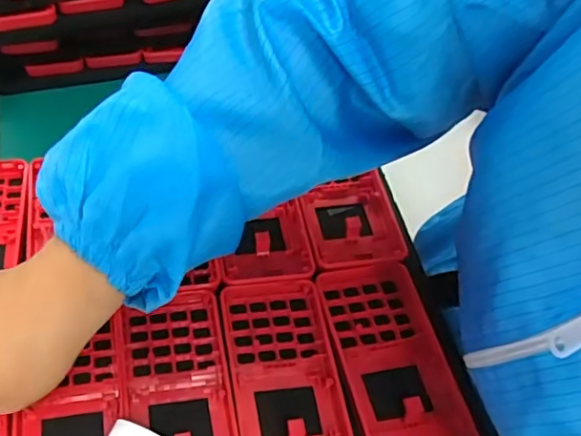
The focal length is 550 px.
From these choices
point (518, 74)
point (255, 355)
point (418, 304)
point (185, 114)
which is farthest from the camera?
point (418, 304)

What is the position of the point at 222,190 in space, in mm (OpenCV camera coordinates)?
(-32, -12, 253)

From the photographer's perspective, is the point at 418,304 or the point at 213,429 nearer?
the point at 213,429

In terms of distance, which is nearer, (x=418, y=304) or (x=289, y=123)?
(x=289, y=123)

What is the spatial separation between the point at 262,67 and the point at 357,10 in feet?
0.16

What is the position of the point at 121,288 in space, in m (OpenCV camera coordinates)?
(-0.082, 0.034, 0.252)

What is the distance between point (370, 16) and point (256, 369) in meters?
0.20

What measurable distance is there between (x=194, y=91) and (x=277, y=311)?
157mm

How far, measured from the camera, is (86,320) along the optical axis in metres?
0.25

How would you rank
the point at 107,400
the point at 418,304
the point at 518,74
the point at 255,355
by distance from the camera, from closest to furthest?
the point at 518,74 → the point at 107,400 → the point at 255,355 → the point at 418,304

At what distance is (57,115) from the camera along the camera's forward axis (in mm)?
559

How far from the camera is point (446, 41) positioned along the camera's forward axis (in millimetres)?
258

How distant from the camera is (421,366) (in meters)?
0.35

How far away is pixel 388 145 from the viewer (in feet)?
1.07

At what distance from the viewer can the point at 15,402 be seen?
0.811 feet

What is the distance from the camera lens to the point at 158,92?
0.831 feet

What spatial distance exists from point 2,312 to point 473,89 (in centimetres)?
25.3

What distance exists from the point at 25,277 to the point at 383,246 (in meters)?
0.23

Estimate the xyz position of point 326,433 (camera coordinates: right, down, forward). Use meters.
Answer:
(0.019, 0.123, 0.314)

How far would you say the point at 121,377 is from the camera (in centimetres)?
31.0

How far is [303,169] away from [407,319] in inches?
5.79

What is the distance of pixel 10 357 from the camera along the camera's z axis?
0.24 metres
